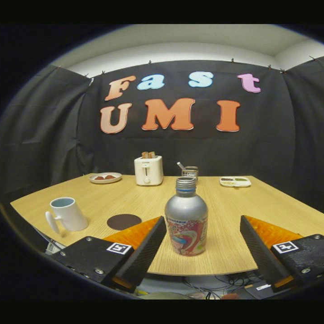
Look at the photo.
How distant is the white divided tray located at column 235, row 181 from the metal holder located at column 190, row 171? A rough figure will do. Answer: 22 cm
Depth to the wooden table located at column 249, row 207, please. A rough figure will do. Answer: 35 cm
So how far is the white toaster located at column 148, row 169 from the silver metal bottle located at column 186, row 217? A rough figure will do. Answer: 53 cm
